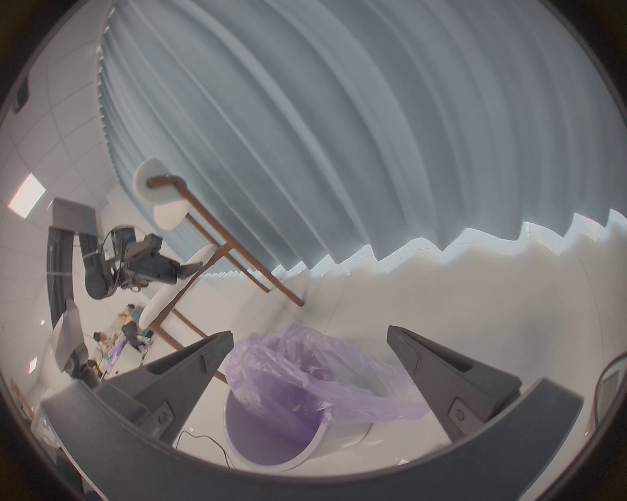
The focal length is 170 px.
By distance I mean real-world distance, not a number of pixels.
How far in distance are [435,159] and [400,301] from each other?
0.385 metres

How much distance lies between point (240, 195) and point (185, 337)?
1.520 metres

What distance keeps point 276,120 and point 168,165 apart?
759mm

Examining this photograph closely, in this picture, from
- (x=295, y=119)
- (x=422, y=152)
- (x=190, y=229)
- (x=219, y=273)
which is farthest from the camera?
(x=219, y=273)

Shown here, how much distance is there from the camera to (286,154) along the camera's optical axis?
19.61 inches

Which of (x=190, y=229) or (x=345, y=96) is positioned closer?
(x=345, y=96)

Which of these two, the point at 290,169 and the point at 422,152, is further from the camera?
the point at 290,169

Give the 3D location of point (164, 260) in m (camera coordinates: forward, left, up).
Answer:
(0.265, 0.289, -0.020)

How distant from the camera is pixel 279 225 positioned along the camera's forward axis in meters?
0.721

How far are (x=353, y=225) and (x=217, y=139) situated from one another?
642 millimetres

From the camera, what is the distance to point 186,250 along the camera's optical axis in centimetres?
202.9

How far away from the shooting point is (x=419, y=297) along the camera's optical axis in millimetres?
415

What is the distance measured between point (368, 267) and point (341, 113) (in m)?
0.517

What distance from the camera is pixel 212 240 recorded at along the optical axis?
0.781m

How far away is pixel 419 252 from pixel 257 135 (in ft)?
2.160

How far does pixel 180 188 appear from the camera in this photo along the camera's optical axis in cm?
45.0

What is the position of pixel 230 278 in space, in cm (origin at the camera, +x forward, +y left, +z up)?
(162.9, 84.6, -28.9)

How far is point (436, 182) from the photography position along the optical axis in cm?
33.4

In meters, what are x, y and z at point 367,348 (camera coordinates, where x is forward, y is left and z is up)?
(0.402, -0.146, -0.263)

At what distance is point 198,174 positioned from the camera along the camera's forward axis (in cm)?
74.8

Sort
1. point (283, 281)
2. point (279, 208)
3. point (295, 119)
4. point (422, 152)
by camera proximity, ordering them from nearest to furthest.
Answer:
point (422, 152) → point (295, 119) → point (279, 208) → point (283, 281)

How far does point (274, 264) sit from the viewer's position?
3.539 feet

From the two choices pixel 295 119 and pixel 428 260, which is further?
pixel 428 260
